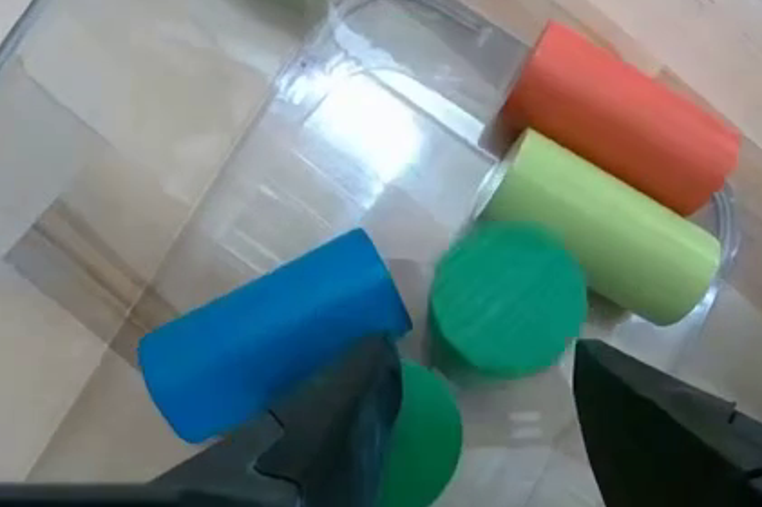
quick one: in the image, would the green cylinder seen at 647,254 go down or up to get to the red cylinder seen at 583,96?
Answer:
up
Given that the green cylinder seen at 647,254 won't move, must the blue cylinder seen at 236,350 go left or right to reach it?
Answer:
right
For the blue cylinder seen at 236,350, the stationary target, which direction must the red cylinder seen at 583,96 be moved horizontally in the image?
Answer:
left
